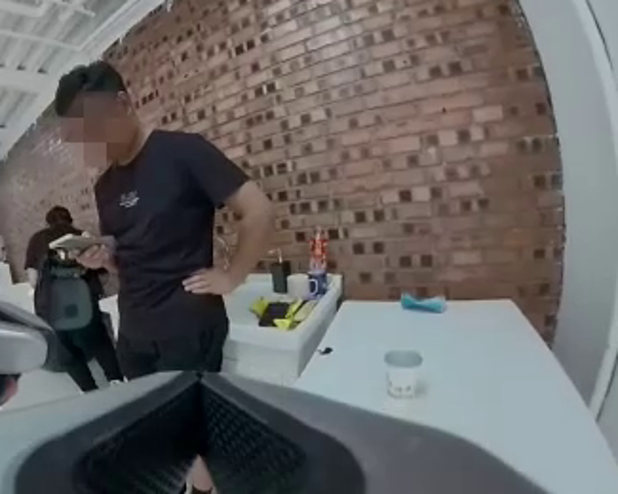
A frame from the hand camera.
How far away does pixel (457, 295) sit from the point where this was shot (metres)? A rough figure will do. Reply in plain English.

The camera sees pixel (457, 295) at a depth of 1.13 m.

How far away does pixel (46, 151) sit from the point where this was shot (metres)? A rough figure will do. Reply in plain English.

The camera sees pixel (46, 151) at a depth of 1.92 m.

How far away does pixel (107, 48) sit from the point where this was shot (metres)? A rough figure will do. Reply in plain English.

The camera sees pixel (107, 48) at a depth of 1.42 m.

How far away does pixel (109, 204) sit from the point where this was shot (metres)? A rough figure will do. Reply in plain English.

The camera sees pixel (109, 204) at a depth of 0.73 m.

How far away does pixel (128, 327) sit from the point where this was shot (metres)? A rough figure will do. Reply in plain English.

The camera sees pixel (128, 327) at a depth of 0.74 m.

How far away does pixel (434, 415) sit from the point where this was shot (metres)? A rough figure will do. Reply in plain English.

The camera sees pixel (434, 415) at a depth of 0.53 m.

Roughly how far is pixel (46, 151) from pixel (128, 327) in the actual scene (metres)? A rough figure will do. Reply in plain English.

Pixel (128, 327) lies at a distance from pixel (46, 151) of about 2.58 m.

